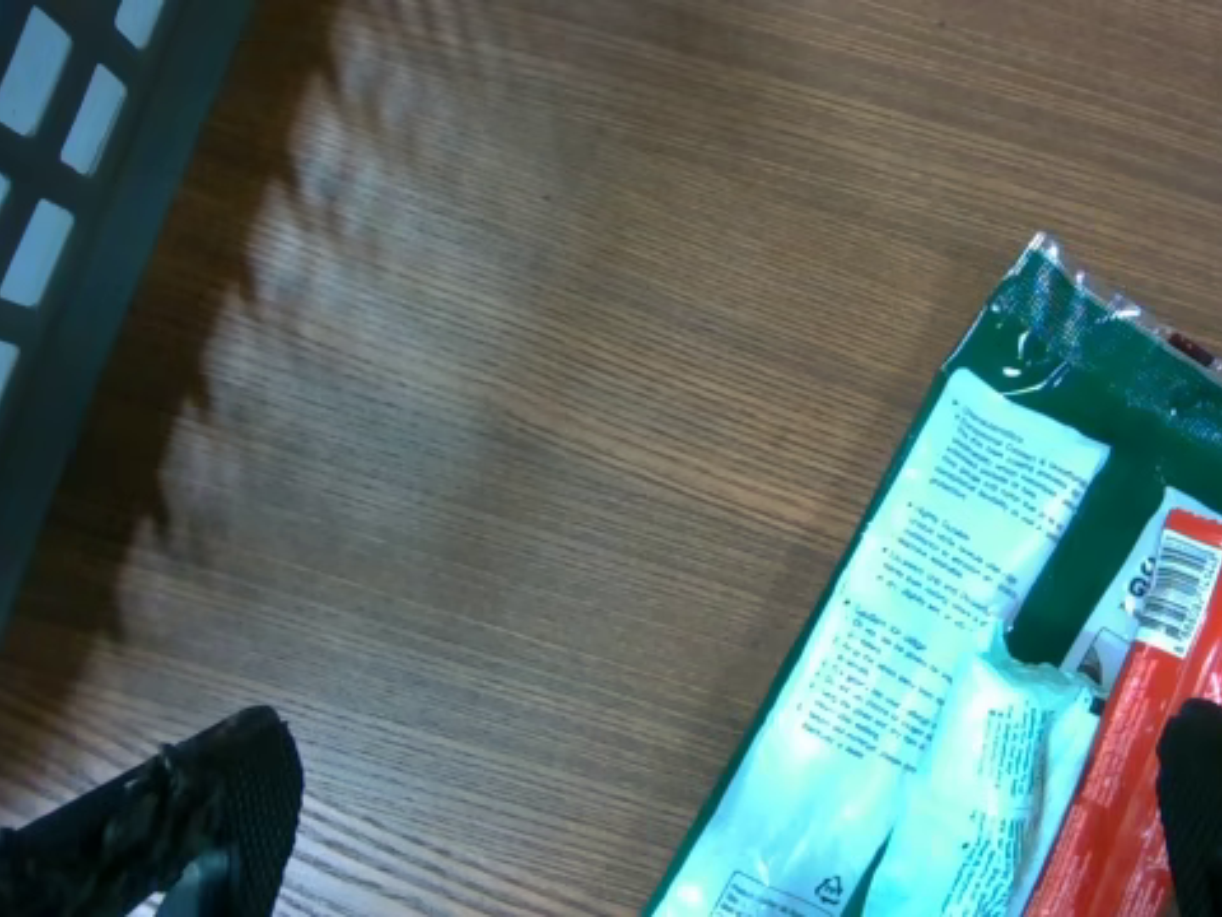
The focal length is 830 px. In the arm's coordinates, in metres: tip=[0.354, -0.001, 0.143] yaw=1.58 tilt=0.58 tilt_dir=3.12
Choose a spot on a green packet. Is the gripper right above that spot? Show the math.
Green packet: at (1088, 429)
Where the gripper would land: (719, 638)
Offset right in the picture ≈ 0.109 m
Offset up in the picture ≈ 0.063 m
Picture right, in the arm's axes = (cos(yaw), sin(yaw)) = (cos(1.58), sin(1.58)) = (-0.009, 1.000)
Picture up, in the arm's axes = (-sin(yaw), cos(yaw)) = (-1.000, -0.009)
Move = offset right * picture right + offset up * picture up = 0.109 * (-0.009, 1.000) + 0.063 * (-1.000, -0.009) = (-0.064, 0.108) m
Goal = tip + move = (0.354, -0.001) + (-0.064, 0.108) = (0.290, 0.107) m
Distance to move = sqrt((-0.064)^2 + 0.108^2) = 0.126 m
Lined up (within 0.02 m)? 0.126 >= 0.02, so no
